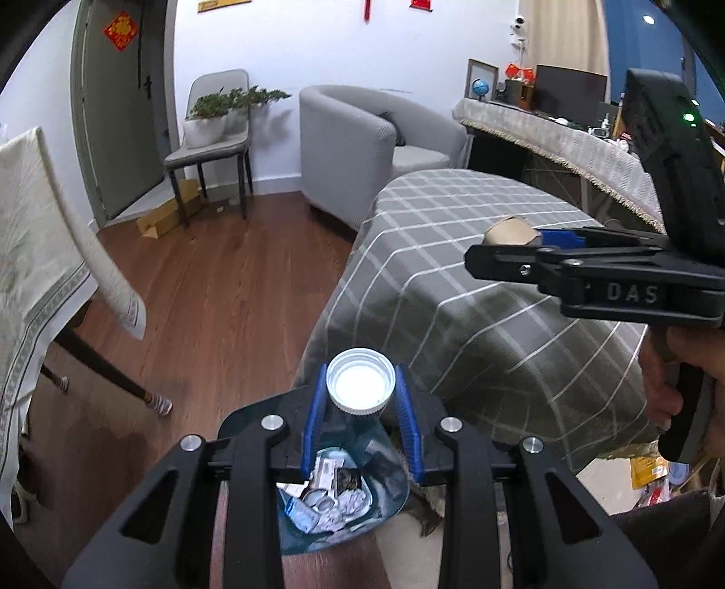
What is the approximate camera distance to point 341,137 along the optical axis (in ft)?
2.92

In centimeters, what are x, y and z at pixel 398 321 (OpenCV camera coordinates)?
(3.2, 1.7, 22.7)

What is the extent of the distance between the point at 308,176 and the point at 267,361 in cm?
83.7

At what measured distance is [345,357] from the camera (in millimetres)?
127

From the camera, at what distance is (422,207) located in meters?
0.30

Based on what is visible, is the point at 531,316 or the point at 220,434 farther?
the point at 220,434

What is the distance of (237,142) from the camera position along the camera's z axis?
1.00 metres

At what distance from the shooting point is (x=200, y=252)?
1.10 metres

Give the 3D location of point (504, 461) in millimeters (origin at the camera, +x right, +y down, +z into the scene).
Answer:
(41, 46, 61)

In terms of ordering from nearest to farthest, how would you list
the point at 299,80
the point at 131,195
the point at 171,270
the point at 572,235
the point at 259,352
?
1. the point at 572,235
2. the point at 259,352
3. the point at 171,270
4. the point at 299,80
5. the point at 131,195

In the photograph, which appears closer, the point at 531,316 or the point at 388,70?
the point at 531,316

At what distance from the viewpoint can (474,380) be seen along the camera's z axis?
0.610 feet

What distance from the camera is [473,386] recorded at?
192 mm

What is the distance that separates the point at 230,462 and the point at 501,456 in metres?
0.08

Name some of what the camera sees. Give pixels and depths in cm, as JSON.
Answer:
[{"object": "grey armchair", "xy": [363, 150], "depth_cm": 85.5}, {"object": "blue trash bin", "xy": [335, 503], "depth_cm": 44.5}, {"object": "white bottle cap", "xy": [361, 385], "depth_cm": 12.2}, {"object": "roll", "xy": [510, 232], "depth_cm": 13.3}]

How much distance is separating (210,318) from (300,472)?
0.91m

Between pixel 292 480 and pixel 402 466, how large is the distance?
303mm

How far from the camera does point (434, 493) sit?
0.31 metres
